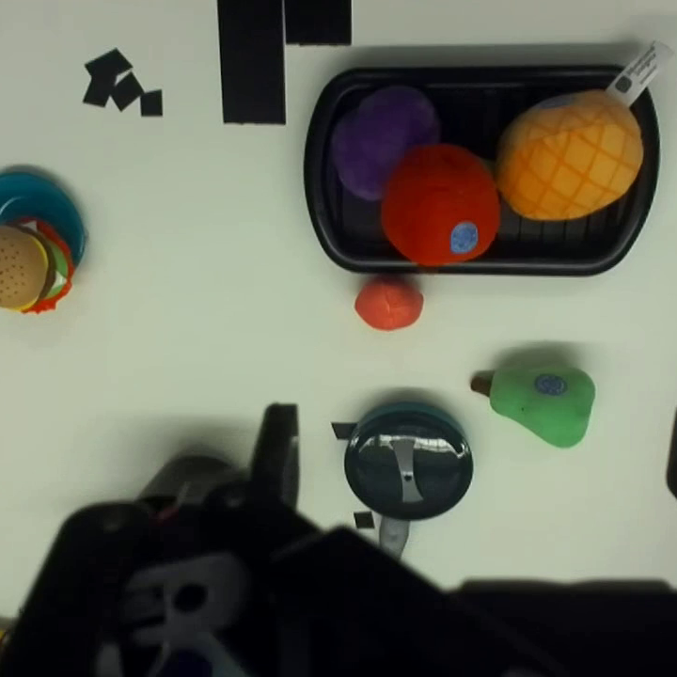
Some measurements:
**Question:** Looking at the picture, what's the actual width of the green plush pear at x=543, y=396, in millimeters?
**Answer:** 53 millimeters

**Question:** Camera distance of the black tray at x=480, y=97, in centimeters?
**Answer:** 50.7 centimeters, roughly.

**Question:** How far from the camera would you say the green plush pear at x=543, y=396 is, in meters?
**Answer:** That's 0.540 meters.

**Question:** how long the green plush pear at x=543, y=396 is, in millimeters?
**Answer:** It comes to about 78 millimeters.

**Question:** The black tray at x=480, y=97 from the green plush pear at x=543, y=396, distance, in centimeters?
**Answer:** approx 23.2 centimeters

